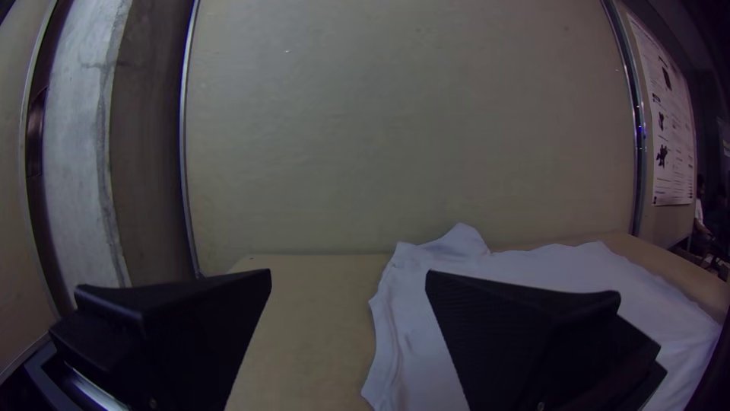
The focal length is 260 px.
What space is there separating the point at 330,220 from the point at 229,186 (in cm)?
25.1

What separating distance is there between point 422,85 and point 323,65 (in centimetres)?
21.9

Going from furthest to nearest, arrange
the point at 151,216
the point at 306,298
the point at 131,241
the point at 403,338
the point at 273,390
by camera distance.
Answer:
the point at 151,216
the point at 131,241
the point at 306,298
the point at 403,338
the point at 273,390

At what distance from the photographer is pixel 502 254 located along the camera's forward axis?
47.4cm

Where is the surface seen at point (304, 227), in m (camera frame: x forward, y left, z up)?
(0.586, 0.098, -0.041)

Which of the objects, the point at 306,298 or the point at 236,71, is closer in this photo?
the point at 306,298

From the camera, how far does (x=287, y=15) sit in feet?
1.563

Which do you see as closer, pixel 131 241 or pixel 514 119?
pixel 131 241

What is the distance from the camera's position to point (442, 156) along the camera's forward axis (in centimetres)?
54.6

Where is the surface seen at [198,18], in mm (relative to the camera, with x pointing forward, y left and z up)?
(468, 395, 501)

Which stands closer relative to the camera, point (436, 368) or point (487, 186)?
point (436, 368)

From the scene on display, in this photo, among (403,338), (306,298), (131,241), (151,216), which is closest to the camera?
(403,338)

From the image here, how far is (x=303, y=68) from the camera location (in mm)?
509

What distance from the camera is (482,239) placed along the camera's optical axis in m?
0.563

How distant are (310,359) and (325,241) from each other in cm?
36.4

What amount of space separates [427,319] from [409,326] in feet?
0.089

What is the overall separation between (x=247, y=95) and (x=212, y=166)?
0.605 feet

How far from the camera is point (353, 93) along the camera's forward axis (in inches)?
20.54

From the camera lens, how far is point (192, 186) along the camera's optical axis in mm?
570

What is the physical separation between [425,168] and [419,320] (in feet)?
1.164

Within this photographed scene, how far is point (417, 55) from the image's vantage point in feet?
1.641

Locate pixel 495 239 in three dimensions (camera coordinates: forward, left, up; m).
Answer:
(0.579, -0.365, -0.076)

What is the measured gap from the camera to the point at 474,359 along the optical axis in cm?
6.5
